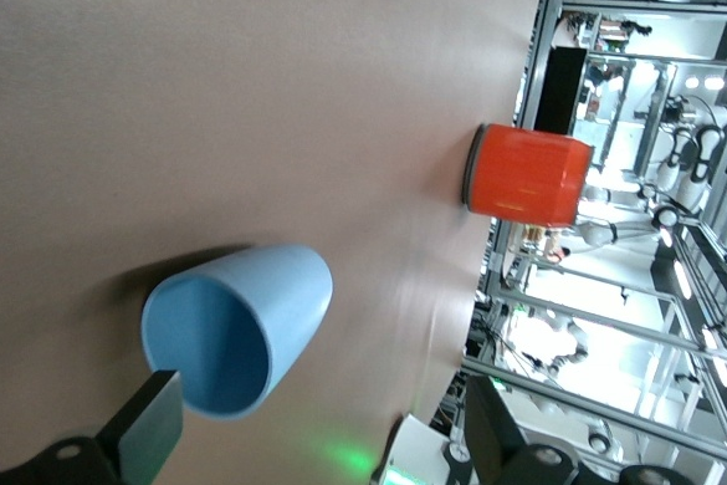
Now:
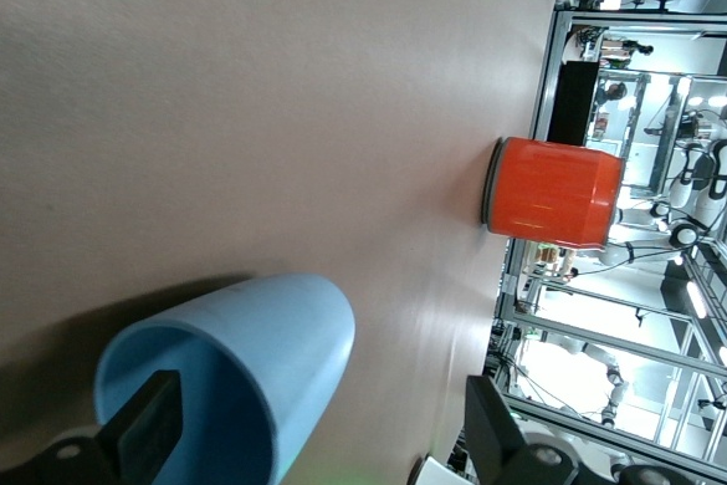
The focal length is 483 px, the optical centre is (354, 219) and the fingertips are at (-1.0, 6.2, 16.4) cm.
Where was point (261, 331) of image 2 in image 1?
[259, 284]
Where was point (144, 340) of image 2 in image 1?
[175, 289]
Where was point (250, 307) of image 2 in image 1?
[253, 268]
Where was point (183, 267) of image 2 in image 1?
[197, 236]
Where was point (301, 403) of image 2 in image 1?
[288, 334]
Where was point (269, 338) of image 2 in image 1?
[264, 290]
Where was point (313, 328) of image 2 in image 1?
[298, 284]
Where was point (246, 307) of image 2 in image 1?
[250, 268]
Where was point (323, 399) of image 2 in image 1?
[303, 339]
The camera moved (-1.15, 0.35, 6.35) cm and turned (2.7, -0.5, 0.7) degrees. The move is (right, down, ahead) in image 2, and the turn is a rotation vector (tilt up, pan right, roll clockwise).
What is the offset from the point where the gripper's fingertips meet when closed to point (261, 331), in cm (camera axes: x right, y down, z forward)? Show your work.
In image 1: (259, 284)
Lens distortion: small
With the camera's turn undone = (259, 284) rotated by (-2.7, 0.5, -0.7) degrees = (264, 308)
Disparity in y = 308 − 331 = -23 px
Pixels from centre = 308 − 219 = 89 px
Depth = (focal length × move down − pixels from centre × move ahead) ÷ disparity = (483 × 0.35 − 89 × 6.35) ÷ (-23) = (169.05 − 565.15) ÷ (-23) = -396.1 ÷ (-23) = 17.2 cm
Right of the camera = (x − centre x) × depth ÷ focal length = (261 − 354) × 17.2 ÷ 483 = -3.3 cm
Down from the camera = (y − centre y) × depth ÷ focal length = (331 − 219) × 17.2 ÷ 483 = 4.0 cm
Offset = (right, down, depth) − fingertips = (-3.3, 4.0, 17.2) − (-1.0, 6.2, 16.4) = (-2.3, -2.2, 0.8) cm
Between the fingers? no
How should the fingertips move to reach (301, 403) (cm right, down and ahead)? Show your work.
In image 1: (288, 334)
Lens distortion: small
With the camera's turn undone = (288, 334) rotated by (-2.7, 0.5, -0.7) degrees = (293, 359)
Disparity in y = 359 − 403 = -44 px
Pixels from centre = 359 − 219 = 140 px
Depth = (focal length × move down − pixels from centre × move ahead) ÷ disparity = (483 × 0.35 − 140 × 6.35) ÷ (-44) = (169.05 − 889) ÷ (-44) = -719.95 ÷ (-44) = 16.4 cm
Right of the camera = (x − centre x) × depth ÷ focal length = (301 − 354) × 16.4 ÷ 483 = -1.8 cm
Down from the camera = (y − centre y) × depth ÷ focal length = (403 − 219) × 16.4 ÷ 483 = 6.2 cm
Offset = (right, down, depth) − fingertips = (-1.8, 6.2, 16.4) − (-1.0, 6.2, 16.4) = (-0.8, 0.0, 0.0) cm
Between the fingers? yes
